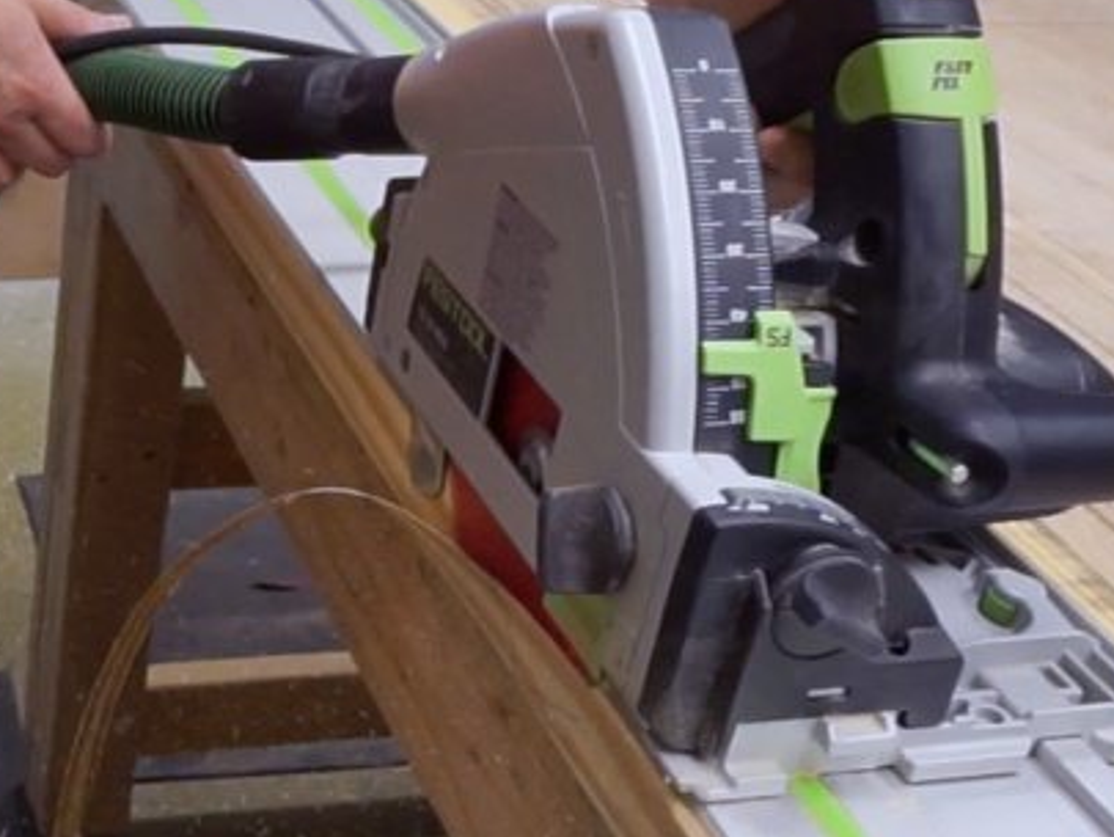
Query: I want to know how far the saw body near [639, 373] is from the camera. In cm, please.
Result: 104.6 centimetres
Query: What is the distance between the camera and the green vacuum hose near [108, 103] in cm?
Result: 128.4 centimetres
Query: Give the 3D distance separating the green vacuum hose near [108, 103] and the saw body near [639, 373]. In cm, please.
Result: 35.3 centimetres
